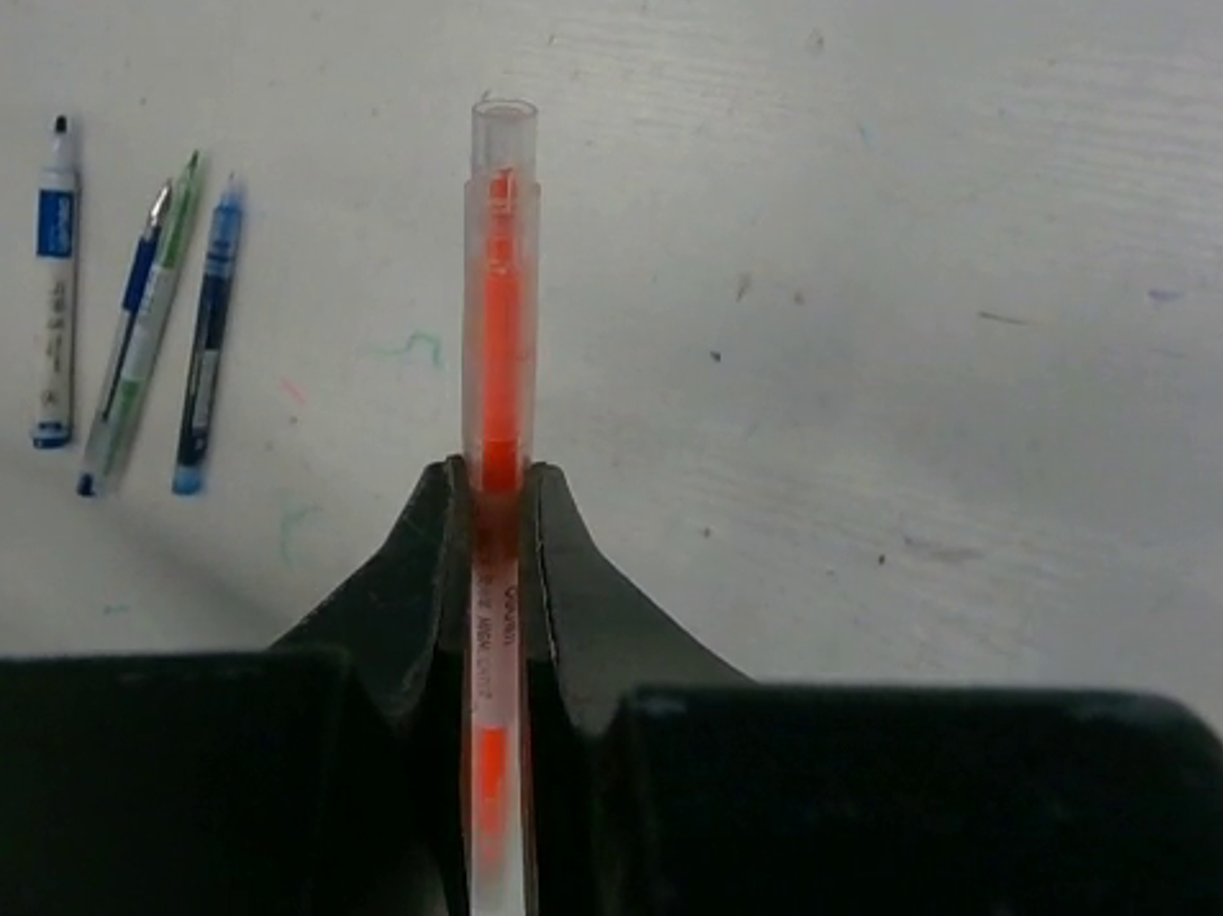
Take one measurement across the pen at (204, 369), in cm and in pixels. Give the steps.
True size ≈ 12.0 cm
Edge pixels: (186, 492), (233, 178)
Size in pixels = √((233 − 186)² + (492 − 178)²) = 317 px
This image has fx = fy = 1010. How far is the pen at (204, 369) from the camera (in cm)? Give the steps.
Depth = focal length × true size / size in pixels = 1010 × 12.0 / 317 = 38.2 cm
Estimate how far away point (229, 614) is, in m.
0.379
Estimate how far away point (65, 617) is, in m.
0.433
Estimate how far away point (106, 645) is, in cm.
41.9
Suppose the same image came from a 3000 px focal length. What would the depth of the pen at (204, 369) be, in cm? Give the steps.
Depth = focal length × true size / size in pixels = 3000 × 12.0 / 317 = 113.6 cm
